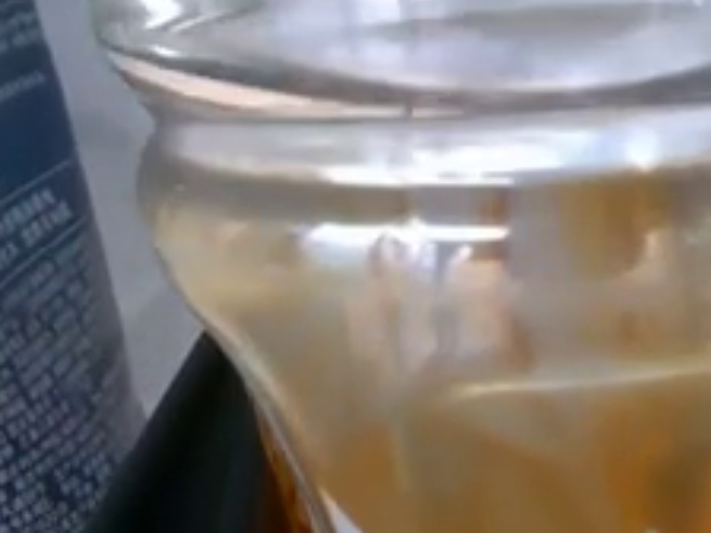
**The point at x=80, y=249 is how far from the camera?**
approx. 20.0cm

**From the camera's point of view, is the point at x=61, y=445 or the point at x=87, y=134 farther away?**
the point at x=87, y=134

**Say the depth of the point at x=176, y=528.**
approx. 9.0cm

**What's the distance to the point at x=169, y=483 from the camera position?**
approx. 9.3cm

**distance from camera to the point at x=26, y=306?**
approx. 18.0cm

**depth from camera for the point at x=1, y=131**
approx. 18.4cm

